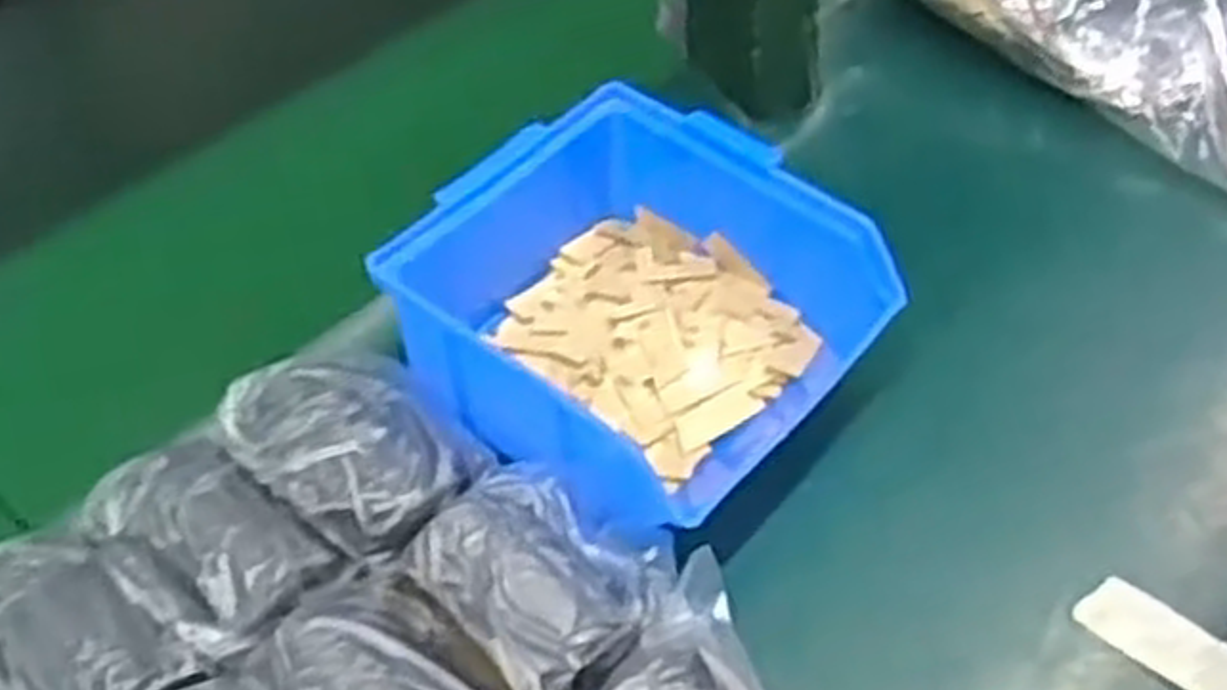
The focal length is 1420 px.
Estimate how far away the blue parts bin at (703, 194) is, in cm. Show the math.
Edges: (482, 442), (775, 149)
True size: about 14.2 cm
Apparent size = sqrt((775 - 482)^2 + (442 - 149)^2) = 414 px
Distance from the camera = focal length * true size / apparent size = 1420 * 14.2 / 414 = 48.7 cm
